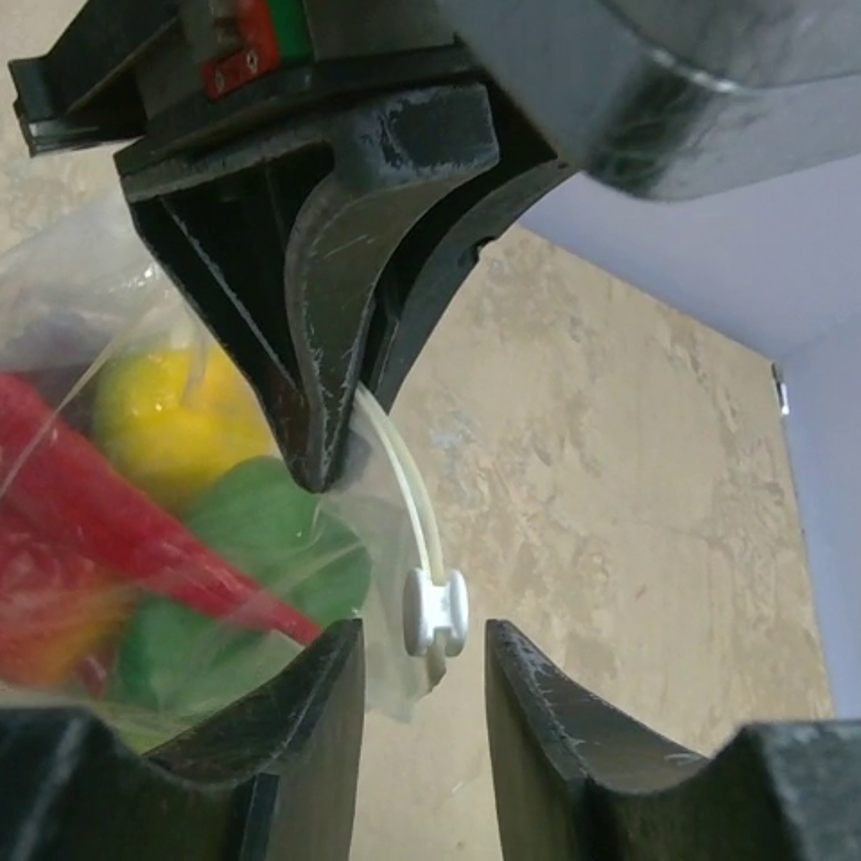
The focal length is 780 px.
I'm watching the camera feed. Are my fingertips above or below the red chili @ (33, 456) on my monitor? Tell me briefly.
In the picture, the fingertips are below the red chili @ (33, 456).

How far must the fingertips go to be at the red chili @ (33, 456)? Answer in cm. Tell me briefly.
About 14.7 cm.

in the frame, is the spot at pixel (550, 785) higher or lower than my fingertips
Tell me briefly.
The spot at pixel (550, 785) is lower in the frame.

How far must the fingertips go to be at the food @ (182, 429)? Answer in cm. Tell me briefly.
About 12.9 cm.

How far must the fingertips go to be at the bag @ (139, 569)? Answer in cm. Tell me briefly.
About 11.2 cm.

